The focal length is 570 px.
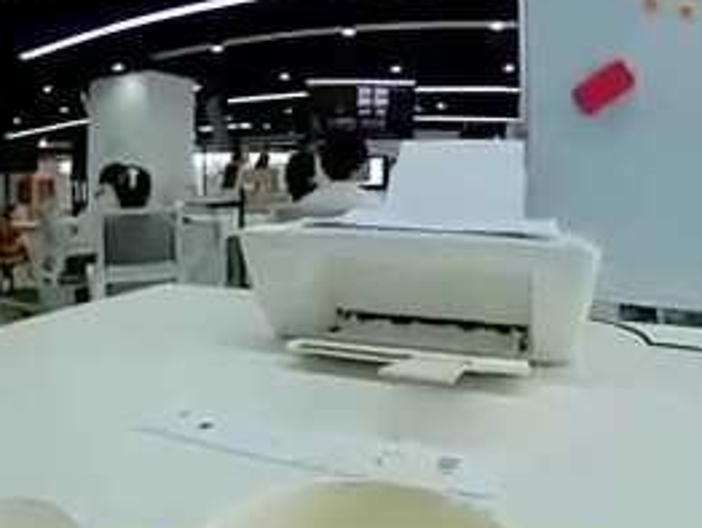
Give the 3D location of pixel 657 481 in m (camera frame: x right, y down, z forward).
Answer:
(0.223, 0.153, 0.341)

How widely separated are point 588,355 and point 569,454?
0.31m

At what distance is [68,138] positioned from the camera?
15.990ft

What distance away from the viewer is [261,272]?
71.3 centimetres

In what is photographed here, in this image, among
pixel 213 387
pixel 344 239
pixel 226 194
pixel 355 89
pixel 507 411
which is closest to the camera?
pixel 507 411

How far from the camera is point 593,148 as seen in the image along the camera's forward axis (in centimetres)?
88.0

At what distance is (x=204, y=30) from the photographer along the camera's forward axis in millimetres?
4840

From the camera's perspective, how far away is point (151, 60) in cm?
503.1

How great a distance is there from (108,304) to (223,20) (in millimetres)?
4529

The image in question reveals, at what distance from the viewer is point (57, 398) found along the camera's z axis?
1.627 ft

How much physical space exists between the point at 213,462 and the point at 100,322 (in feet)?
1.73

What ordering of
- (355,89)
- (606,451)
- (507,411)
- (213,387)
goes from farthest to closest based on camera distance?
1. (355,89)
2. (213,387)
3. (507,411)
4. (606,451)

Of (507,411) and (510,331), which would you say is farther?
(510,331)

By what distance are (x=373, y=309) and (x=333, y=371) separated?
0.13 metres

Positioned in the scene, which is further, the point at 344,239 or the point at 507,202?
the point at 507,202

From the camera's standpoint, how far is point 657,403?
1.609 ft

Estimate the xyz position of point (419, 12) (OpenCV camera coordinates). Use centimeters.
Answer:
(60.7, -229.8, 472.5)

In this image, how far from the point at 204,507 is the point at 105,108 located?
513.0 centimetres

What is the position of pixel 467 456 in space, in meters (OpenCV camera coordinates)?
(0.087, 0.144, 0.397)

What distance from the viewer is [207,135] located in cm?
506.8

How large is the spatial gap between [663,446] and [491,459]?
0.503 feet

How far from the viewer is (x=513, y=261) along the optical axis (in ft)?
1.97
